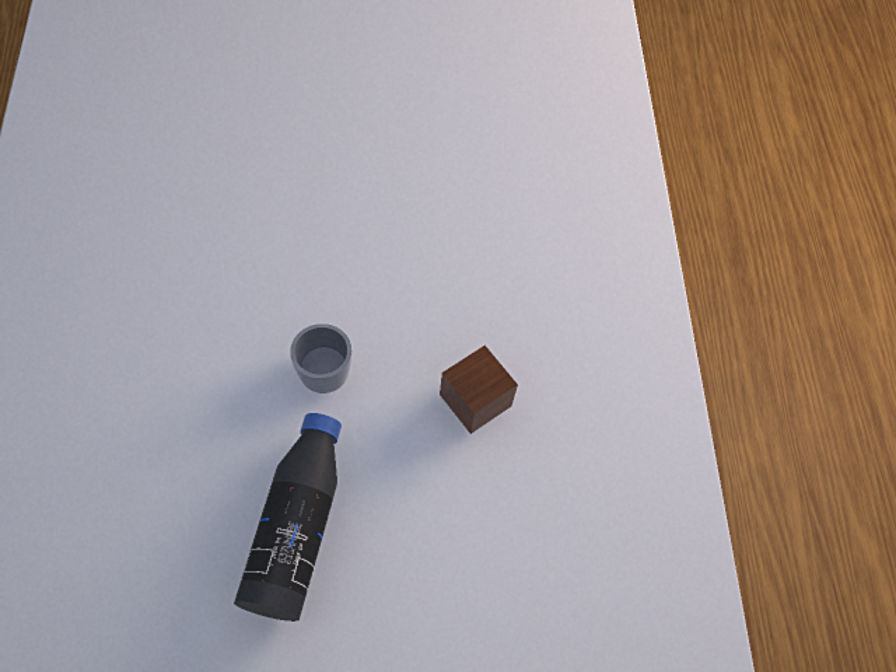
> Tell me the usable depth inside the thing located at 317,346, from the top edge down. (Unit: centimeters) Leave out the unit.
3.0
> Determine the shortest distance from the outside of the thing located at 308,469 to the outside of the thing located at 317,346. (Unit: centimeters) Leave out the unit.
2.9
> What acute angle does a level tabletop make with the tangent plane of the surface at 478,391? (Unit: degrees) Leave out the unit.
0
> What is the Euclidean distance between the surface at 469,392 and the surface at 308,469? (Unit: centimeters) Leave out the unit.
13.7
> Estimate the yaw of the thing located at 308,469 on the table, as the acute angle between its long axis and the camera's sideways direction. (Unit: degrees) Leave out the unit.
78
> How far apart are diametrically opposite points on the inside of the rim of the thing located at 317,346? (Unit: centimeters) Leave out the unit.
4.2
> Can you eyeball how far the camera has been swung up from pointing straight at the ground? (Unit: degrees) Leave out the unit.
28
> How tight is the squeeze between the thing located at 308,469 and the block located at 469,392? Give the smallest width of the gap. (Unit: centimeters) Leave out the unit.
8.7
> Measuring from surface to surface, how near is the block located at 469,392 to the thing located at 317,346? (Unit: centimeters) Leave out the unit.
7.4
